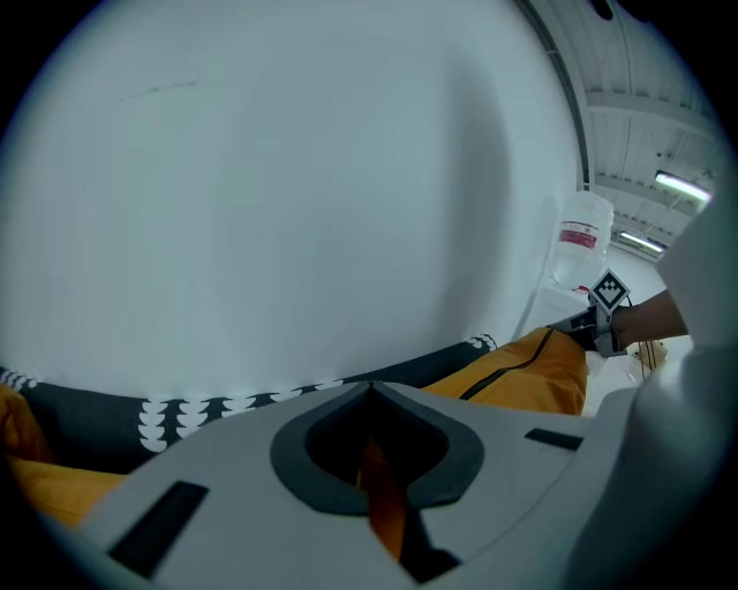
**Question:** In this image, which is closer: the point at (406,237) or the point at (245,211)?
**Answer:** The point at (245,211).

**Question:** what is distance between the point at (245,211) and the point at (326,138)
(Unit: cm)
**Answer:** Approx. 10.9 cm.

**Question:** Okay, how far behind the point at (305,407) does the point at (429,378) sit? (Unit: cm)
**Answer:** Approx. 22.9 cm.

